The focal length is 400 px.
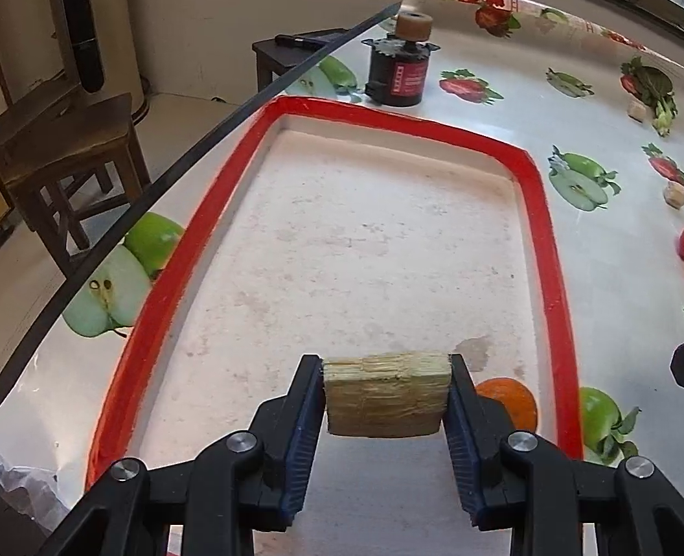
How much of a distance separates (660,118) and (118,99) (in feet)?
4.082

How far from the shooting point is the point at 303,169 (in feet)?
0.905

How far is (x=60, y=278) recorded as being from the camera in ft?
3.631

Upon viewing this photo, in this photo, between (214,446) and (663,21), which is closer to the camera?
(214,446)

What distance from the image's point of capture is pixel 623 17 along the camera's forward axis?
86.7 centimetres

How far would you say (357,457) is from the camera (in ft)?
0.550

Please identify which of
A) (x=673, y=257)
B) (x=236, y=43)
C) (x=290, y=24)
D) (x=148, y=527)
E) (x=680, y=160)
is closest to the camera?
(x=148, y=527)

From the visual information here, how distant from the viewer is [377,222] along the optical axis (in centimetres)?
25.2

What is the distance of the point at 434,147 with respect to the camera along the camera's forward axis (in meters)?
0.292

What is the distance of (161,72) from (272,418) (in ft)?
7.139

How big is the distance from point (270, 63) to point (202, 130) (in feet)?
2.273

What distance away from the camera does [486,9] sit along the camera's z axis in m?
0.500

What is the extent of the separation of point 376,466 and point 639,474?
125 mm

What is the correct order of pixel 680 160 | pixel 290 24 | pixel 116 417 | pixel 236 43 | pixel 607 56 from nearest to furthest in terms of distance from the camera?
1. pixel 116 417
2. pixel 680 160
3. pixel 607 56
4. pixel 290 24
5. pixel 236 43

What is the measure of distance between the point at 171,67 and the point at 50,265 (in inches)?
45.60

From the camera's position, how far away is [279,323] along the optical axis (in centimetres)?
20.5

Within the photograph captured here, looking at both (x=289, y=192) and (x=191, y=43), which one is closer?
(x=289, y=192)

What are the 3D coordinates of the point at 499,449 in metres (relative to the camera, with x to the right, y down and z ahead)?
(0.033, 0.037, 0.076)

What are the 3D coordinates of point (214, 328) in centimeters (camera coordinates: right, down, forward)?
(-6.7, 2.7, 20.0)

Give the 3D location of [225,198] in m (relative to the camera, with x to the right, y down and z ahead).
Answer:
(-0.072, -0.048, 0.234)

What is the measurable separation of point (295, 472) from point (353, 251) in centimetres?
16.9

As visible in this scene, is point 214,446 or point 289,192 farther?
point 289,192

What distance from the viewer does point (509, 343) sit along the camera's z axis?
20.7cm
